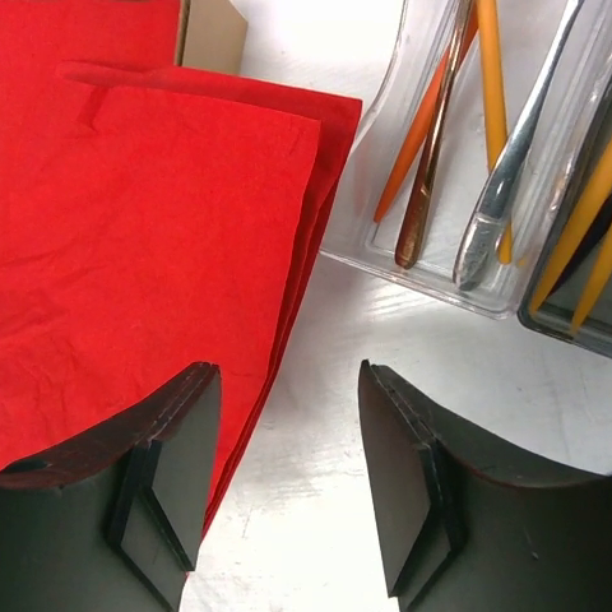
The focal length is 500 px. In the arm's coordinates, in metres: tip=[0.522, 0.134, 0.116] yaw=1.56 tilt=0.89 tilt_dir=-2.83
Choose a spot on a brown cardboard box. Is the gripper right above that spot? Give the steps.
Brown cardboard box: pixel (199, 19)
Spot straight below the gripper: (364, 334)
Offset right in the picture ≈ -0.067 m
Offset up in the picture ≈ 0.147 m
Picture right, in the arm's axes = (cos(yaw), sin(yaw)) = (cos(1.56), sin(1.56)) = (0.011, 1.000)
Picture up, in the arm's axes = (-sin(yaw), cos(yaw)) = (-1.000, 0.011)
Move = offset right × picture right + offset up × picture up = -0.067 × (0.011, 1.000) + 0.147 × (-1.000, 0.011) = (-0.148, -0.065) m
Target = tip + move = (0.522, 0.134) + (-0.148, -0.065) = (0.374, 0.069) m
Length of the move = √((-0.148)² + (-0.065)²) = 0.162 m
Lined up (within 0.02 m)? 0.162 ≥ 0.02, so no
